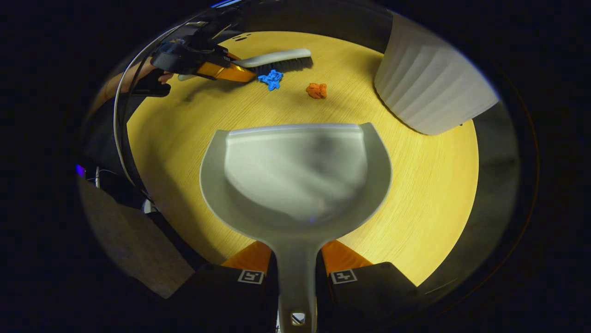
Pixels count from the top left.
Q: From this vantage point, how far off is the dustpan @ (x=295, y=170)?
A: 18.0 centimetres, roughly.
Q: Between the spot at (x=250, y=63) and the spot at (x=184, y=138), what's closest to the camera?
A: The spot at (x=250, y=63).
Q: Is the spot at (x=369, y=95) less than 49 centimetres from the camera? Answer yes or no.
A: Yes
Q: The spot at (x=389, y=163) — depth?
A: Looks like 13.1 centimetres.
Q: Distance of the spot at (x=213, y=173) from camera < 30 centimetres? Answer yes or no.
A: Yes
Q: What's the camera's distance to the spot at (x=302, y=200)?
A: It's about 16.7 centimetres away.
